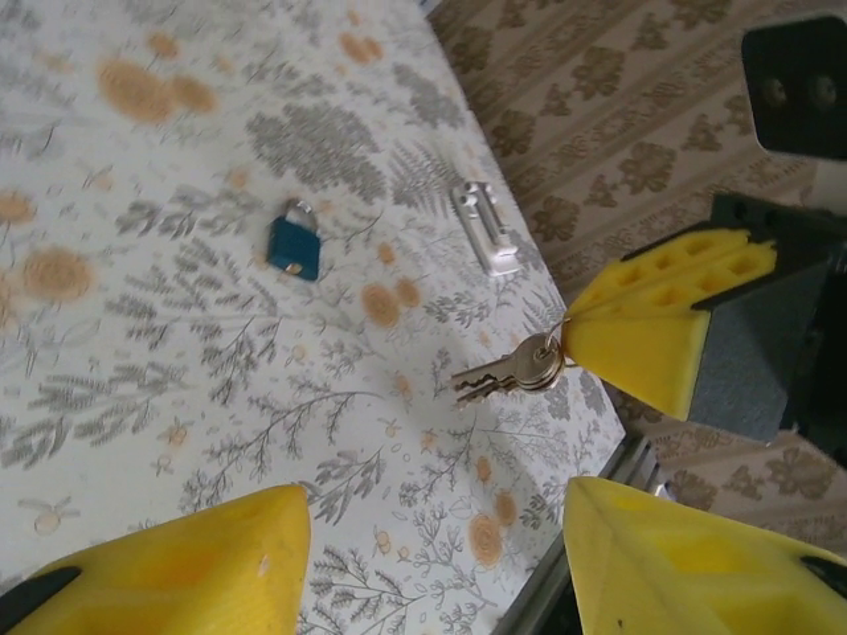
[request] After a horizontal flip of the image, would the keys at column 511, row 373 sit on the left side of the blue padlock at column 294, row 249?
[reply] Yes
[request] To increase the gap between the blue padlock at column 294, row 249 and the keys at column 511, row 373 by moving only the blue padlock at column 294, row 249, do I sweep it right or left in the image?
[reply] Left
